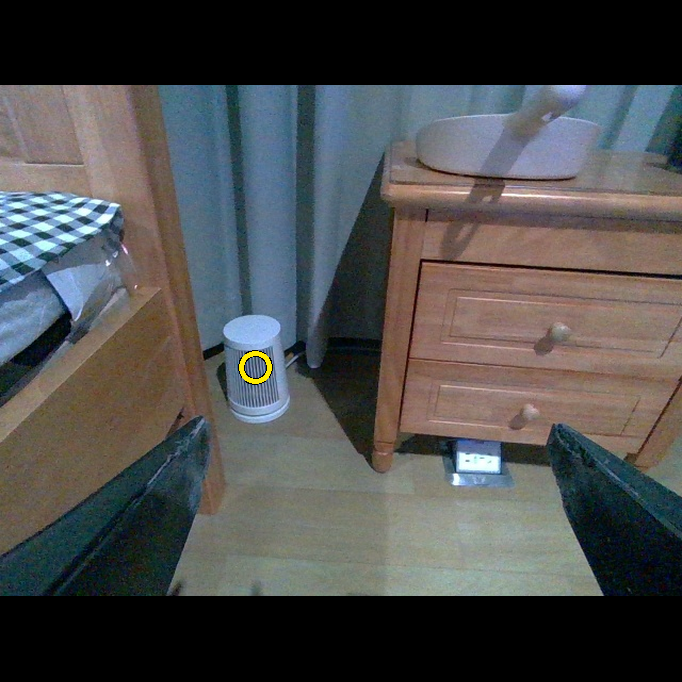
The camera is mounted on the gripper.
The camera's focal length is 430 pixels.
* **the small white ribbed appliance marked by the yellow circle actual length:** 221 mm
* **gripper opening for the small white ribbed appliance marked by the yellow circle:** 118 mm
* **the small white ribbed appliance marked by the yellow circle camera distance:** 821 mm
